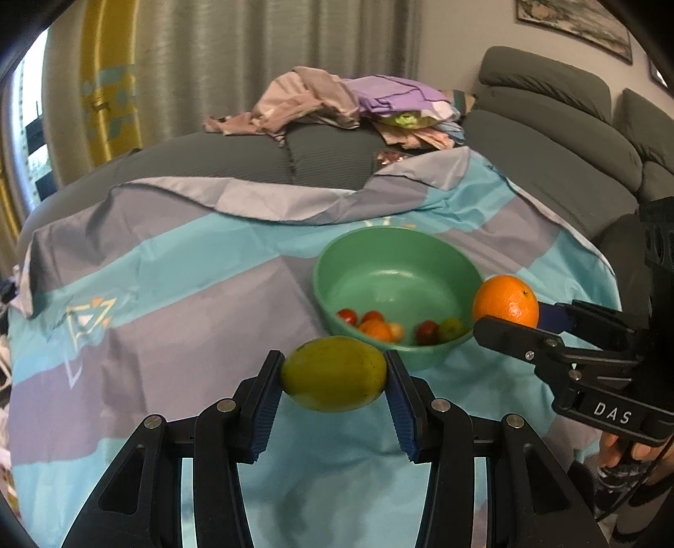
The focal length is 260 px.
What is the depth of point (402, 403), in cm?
8.2
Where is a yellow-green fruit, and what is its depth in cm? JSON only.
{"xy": [331, 373], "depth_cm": 9.6}
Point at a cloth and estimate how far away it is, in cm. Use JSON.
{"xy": [158, 311], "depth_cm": 29.3}
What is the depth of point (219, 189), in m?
0.46
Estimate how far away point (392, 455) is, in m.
0.18
